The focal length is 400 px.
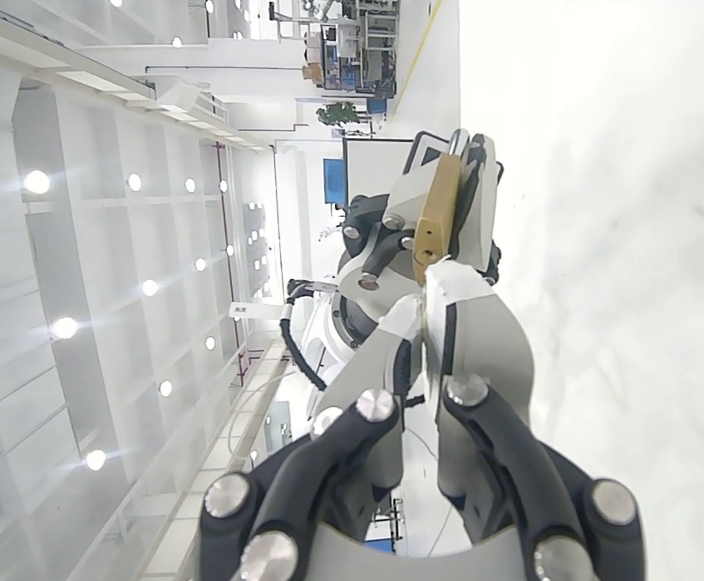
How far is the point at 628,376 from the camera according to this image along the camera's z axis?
219 mm

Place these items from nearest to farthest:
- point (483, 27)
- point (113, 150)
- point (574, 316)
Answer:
point (574, 316)
point (483, 27)
point (113, 150)

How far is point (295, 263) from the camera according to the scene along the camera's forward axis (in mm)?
5858

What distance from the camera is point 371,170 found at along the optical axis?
2.04 metres

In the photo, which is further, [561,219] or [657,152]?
[561,219]

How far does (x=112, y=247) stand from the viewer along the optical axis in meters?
4.01

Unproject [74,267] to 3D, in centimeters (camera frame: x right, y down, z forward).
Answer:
(-231.1, -20.7, 355.4)

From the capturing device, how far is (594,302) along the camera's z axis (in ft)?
0.82

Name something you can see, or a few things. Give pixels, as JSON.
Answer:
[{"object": "padlock", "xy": [440, 209]}]

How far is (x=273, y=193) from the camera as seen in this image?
5.80 metres

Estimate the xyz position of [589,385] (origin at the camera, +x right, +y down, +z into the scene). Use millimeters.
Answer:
(167, 65, 261)

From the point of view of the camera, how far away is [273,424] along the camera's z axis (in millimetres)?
5205

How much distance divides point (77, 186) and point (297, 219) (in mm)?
2695

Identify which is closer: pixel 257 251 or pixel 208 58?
pixel 208 58

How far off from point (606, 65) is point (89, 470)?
14.727 feet

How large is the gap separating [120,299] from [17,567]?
223.4cm

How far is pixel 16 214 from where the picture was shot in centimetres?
299.7

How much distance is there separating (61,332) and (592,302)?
3.99 meters
